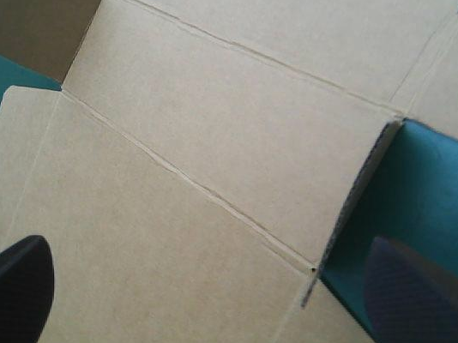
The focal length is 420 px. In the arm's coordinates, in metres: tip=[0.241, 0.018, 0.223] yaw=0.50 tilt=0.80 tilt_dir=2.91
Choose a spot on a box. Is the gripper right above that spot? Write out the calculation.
Box: pixel (212, 140)
Spot straight below the gripper: (356, 243)
Offset right in the image ≈ -0.096 m
Offset up in the image ≈ 0.065 m
Image right, in the arm's axes = (cos(yaw), sin(yaw)) = (cos(0.50), sin(0.50)) = (0.878, 0.479)
Image up, in the arm's axes = (-sin(yaw), cos(yaw)) = (-0.479, 0.878)
Move = offset right · image right + offset up · image up = -0.096 · (0.878, 0.479) + 0.065 · (-0.479, 0.878) = (-0.115, 0.011) m
Goal = tip + move = (0.241, 0.018) + (-0.115, 0.011) = (0.126, 0.029) m
Distance to move = √((-0.115)² + 0.011²) = 0.116 m
Lined up (within 0.02 m)? 0.116 ≥ 0.02, so no
